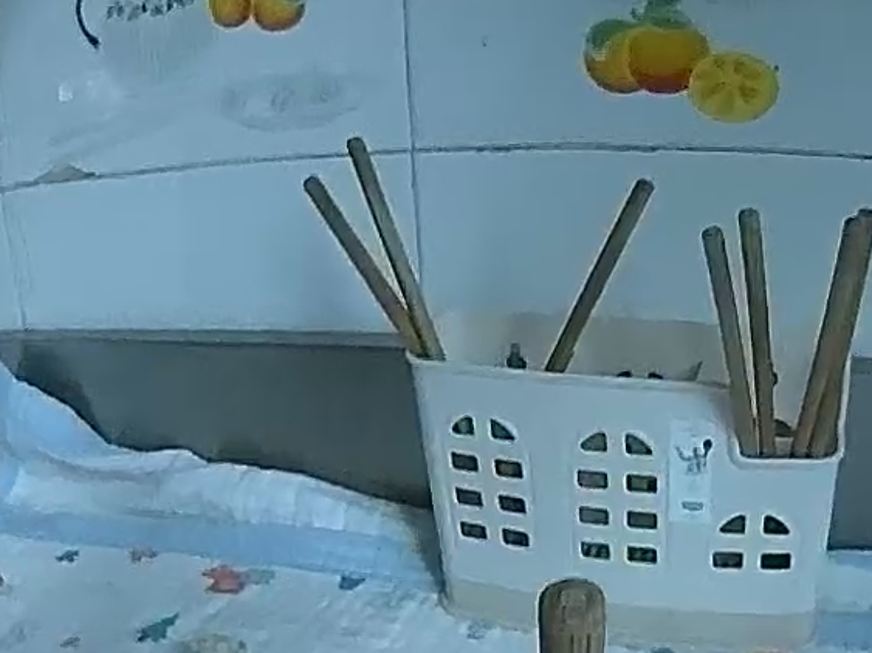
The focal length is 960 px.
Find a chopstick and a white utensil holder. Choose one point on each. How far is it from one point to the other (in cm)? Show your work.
Chopstick: at (587, 299), depth ≈ 37.9 cm
White utensil holder: at (587, 472), depth ≈ 42.3 cm
Offset in the image plane ≈ 7.0 cm
Depth offset = 42.3 − 37.9 = 4.4 cm
Straight-line distance = √(offset in the image plane² + depth offset²) = √(7.0² + 4.4²) = 8.3 cm
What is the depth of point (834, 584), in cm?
49.3
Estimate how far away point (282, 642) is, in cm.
46.7
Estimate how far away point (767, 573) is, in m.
0.432
